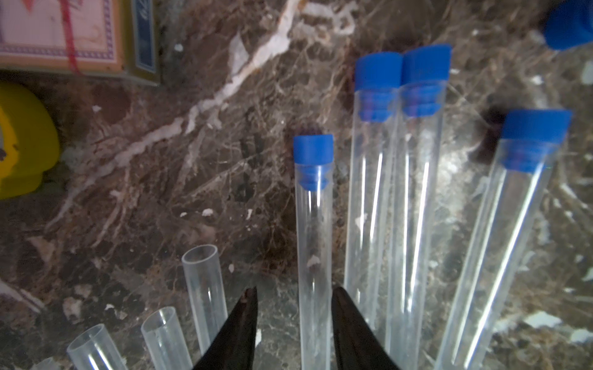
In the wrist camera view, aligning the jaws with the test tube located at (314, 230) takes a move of 1.0 centimetres right and 2.4 centimetres up.
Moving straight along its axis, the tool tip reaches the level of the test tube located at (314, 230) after 1.4 centimetres.
